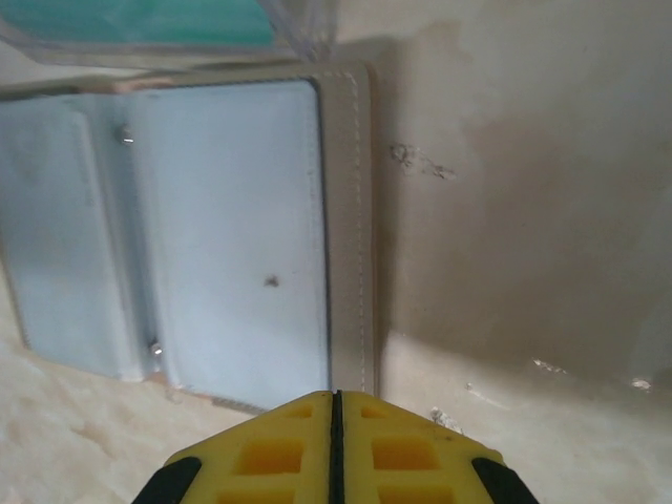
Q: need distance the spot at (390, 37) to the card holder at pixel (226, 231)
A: 0.06m
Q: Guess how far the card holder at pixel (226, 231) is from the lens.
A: 0.11m
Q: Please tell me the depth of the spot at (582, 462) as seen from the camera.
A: 0.10m
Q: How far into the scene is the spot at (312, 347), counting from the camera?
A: 0.12m
